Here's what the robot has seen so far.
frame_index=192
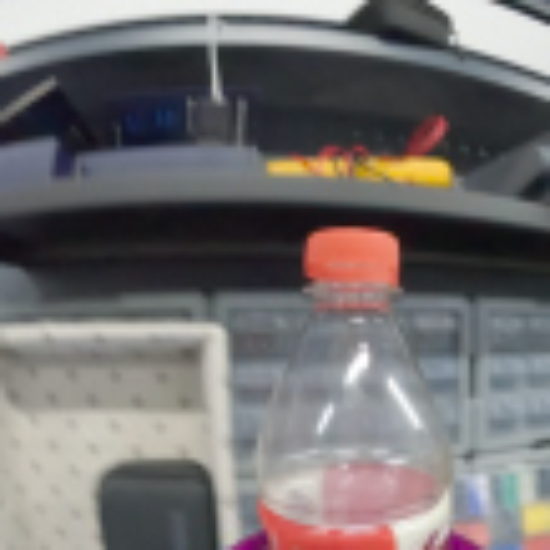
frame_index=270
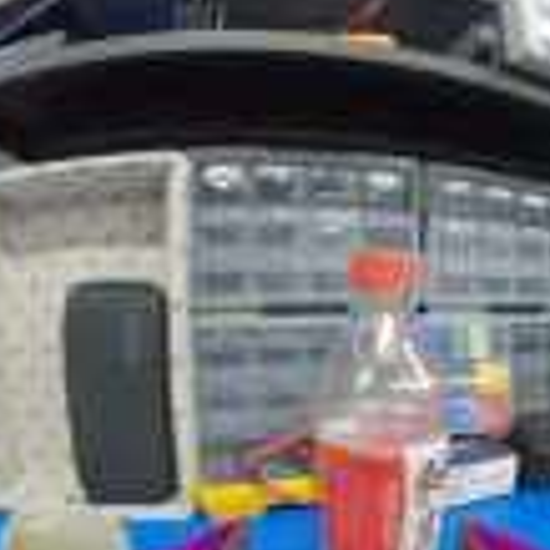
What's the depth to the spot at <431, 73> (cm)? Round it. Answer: 38 cm
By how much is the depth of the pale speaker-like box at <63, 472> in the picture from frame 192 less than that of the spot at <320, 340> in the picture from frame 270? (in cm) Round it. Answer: 12 cm
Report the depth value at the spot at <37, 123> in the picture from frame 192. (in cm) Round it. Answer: 42 cm
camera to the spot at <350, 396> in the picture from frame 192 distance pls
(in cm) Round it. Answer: 10 cm
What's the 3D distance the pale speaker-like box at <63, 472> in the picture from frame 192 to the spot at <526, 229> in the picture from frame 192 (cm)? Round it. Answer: 51 cm
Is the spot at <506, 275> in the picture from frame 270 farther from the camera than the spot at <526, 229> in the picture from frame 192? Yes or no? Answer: Yes
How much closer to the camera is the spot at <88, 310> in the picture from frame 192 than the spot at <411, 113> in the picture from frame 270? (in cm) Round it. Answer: 11 cm
